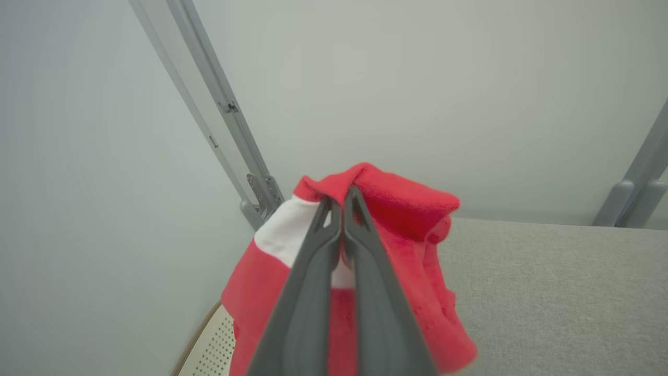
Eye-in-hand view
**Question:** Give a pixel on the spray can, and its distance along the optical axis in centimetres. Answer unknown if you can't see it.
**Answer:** unknown

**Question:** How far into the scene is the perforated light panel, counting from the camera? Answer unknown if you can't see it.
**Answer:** Depth: 55.7 cm.

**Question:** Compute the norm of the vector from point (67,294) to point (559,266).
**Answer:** Around 69.0 cm, point to point.

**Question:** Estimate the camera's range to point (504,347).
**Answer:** About 26.1 cm from the camera.

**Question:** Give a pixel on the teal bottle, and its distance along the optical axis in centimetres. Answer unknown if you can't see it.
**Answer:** unknown

